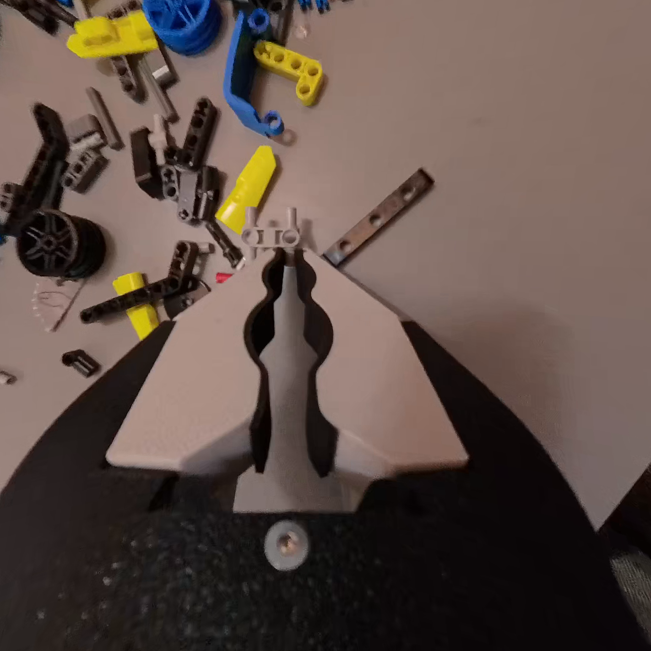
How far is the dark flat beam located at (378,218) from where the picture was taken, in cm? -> Approx. 15.4 cm
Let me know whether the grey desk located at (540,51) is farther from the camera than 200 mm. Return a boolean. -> False
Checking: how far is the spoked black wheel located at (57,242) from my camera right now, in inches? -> Approx. 6.0 in
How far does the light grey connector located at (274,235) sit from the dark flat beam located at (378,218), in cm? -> Approx. 4.5 cm
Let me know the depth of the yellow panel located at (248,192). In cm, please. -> Approx. 15.3 cm
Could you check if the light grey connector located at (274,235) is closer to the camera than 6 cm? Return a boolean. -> False
